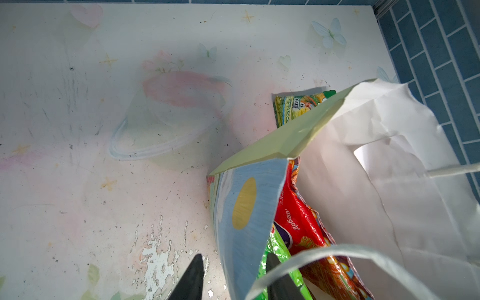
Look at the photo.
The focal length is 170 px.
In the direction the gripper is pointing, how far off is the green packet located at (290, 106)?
~317 millimetres.
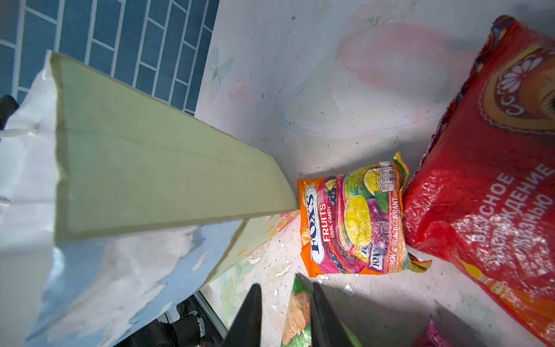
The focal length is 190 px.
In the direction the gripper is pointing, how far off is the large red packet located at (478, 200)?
~60 millimetres.
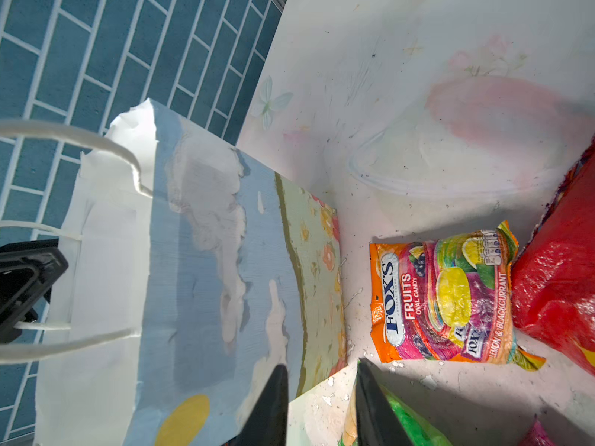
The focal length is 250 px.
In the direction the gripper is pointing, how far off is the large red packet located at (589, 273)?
~84 millimetres.
